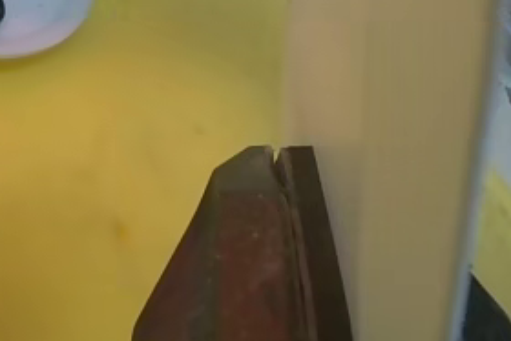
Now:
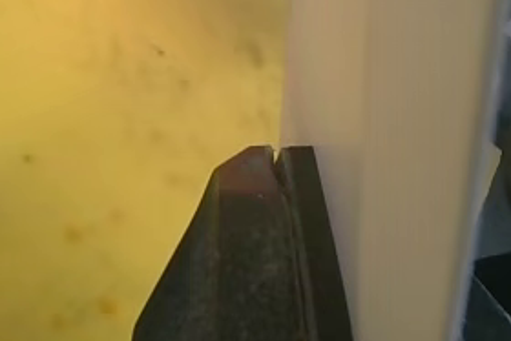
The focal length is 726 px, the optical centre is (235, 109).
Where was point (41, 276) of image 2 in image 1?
hidden
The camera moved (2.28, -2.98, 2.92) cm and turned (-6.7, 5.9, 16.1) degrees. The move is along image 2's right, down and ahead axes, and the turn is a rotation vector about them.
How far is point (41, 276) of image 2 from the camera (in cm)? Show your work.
Same point in image 1: hidden, so can't triangulate
Depth by eye ≈ 19.2 cm
